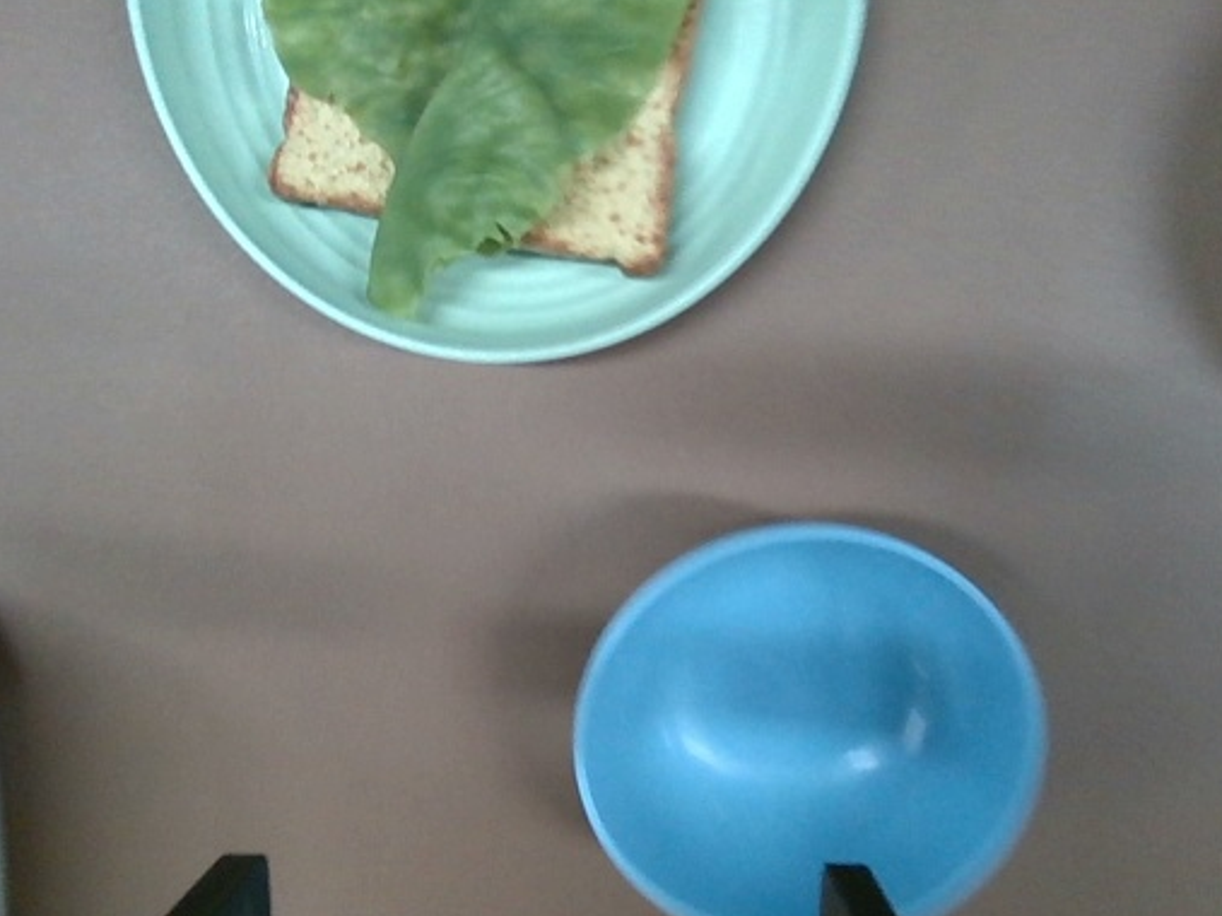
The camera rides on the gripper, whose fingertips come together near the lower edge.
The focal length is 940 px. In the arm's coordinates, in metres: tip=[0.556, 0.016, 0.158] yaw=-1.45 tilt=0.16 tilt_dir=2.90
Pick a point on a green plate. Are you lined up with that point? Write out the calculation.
Green plate: at (777, 49)
Where the gripper would land: (593, 671)
Gap right in the picture ≈ 0.055 m
Gap up in the picture ≈ 0.177 m
Picture right, in the arm's axes = (cos(yaw), sin(yaw)) = (cos(-1.45), sin(-1.45)) = (0.121, -0.993)
Picture up, in the arm's axes = (-sin(yaw), cos(yaw)) = (0.993, 0.121)
Move = gap right × picture right + gap up × picture up = 0.055 × (0.121, -0.993) + 0.177 × (0.993, 0.121) = (0.182, -0.033) m
Target = tip + move = (0.556, 0.016) + (0.182, -0.033) = (0.738, -0.017) m
Length of the move = √(0.182² + (-0.033)²) = 0.185 m
Lined up (within 0.02 m)? 0.185 ≥ 0.02, so no
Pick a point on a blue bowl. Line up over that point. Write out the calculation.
Blue bowl: at (808, 695)
Where the gripper would land: (593, 671)
Gap right in the picture ≈ 0.070 m
Gap up in the picture ≈ -0.024 m
Picture right, in the arm's axes = (cos(yaw), sin(yaw)) = (cos(-1.45), sin(-1.45)) = (0.121, -0.993)
Picture up, in the arm's axes = (-sin(yaw), cos(yaw)) = (0.993, 0.121)
Move = gap right × picture right + gap up × picture up = 0.070 × (0.121, -0.993) + (-0.024) × (0.993, 0.121) = (-0.015, -0.072) m
Target = tip + move = (0.556, 0.016) + (-0.015, -0.072) = (0.541, -0.056) m
Length of the move = √((-0.015)² + (-0.072)²) = 0.074 m
Lined up to begin with (within 0.02 m)? 0.074 ≥ 0.02, so no
